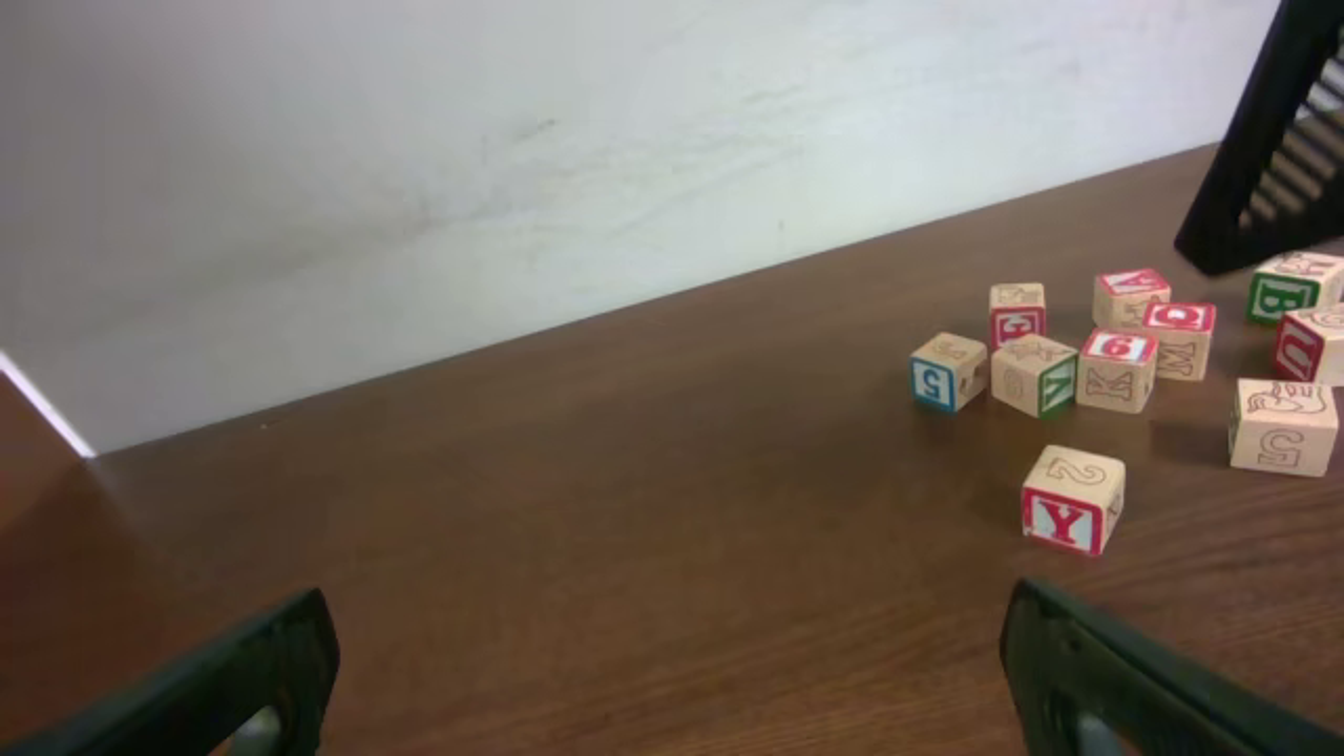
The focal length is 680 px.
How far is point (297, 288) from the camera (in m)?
0.605
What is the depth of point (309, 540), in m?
0.443
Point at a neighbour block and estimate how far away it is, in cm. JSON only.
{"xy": [1286, 421], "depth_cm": 28.0}
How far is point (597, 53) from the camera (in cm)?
54.6
